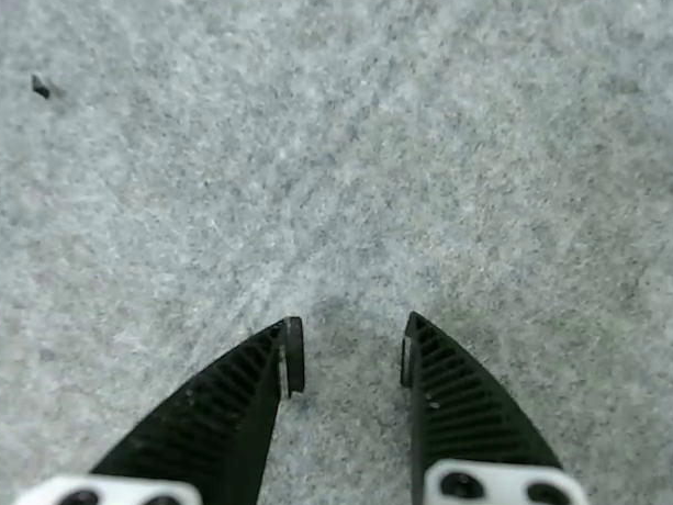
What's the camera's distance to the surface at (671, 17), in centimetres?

13.6 cm.

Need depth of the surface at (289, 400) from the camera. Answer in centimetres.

Estimated at 13.6 cm.

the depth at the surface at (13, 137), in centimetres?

I'd estimate 12.9 cm.

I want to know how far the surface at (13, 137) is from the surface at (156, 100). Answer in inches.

Straight line: 1.5 in.

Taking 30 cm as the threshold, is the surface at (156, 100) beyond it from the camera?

No

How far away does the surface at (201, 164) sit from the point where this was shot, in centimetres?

I'd say 13.1 cm.

